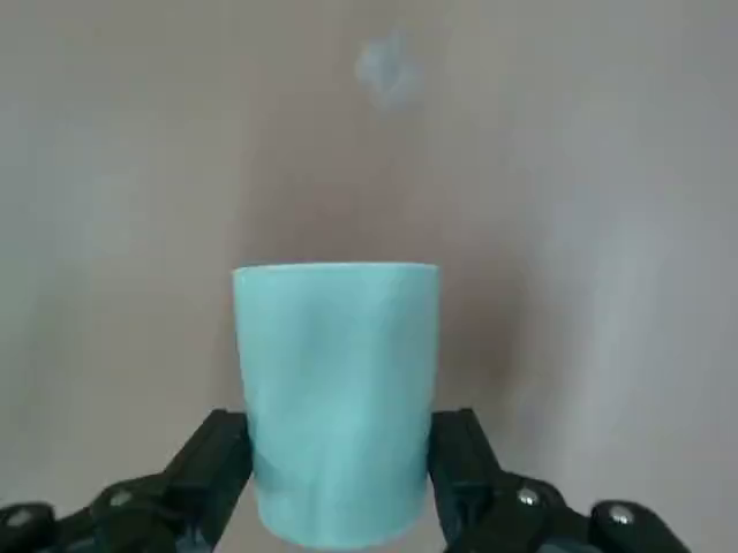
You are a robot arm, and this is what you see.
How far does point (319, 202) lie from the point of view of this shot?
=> 29.5 cm
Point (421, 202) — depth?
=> 27.6 cm
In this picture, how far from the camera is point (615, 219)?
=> 24.5 cm
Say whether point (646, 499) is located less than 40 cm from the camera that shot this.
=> yes
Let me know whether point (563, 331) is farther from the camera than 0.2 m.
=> yes
